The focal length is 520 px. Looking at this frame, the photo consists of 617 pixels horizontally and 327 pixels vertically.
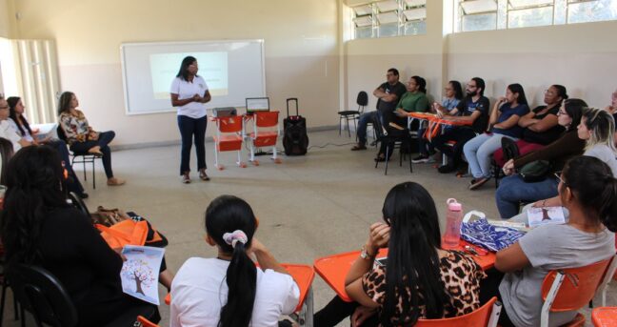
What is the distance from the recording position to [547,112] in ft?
16.9

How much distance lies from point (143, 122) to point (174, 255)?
5.00 m

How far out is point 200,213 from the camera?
476cm

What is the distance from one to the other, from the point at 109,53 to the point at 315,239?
536 centimetres

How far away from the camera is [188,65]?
18.1 feet

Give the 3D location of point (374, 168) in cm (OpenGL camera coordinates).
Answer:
(82, -6, -641)

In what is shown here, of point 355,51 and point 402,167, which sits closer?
point 402,167

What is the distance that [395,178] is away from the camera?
5902 mm

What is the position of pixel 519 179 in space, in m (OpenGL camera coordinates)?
(1.61, -0.12, -3.94)

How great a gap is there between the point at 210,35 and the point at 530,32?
16.0ft

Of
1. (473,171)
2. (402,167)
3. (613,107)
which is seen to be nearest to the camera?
(613,107)

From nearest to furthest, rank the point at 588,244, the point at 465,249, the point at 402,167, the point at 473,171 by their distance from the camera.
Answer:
the point at 588,244, the point at 465,249, the point at 473,171, the point at 402,167

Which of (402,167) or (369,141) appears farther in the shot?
(369,141)

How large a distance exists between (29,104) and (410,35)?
5.59 metres

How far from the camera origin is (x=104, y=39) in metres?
7.72

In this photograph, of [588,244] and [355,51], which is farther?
[355,51]

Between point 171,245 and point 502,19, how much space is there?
467 cm

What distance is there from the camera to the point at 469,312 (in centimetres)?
167

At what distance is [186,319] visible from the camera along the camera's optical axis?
1571 millimetres

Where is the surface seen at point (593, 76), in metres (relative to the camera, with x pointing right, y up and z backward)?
(2.83, 0.86, -5.12)

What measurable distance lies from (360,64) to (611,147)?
5925 millimetres

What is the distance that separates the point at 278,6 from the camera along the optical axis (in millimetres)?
8750

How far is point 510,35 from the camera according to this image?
19.6ft
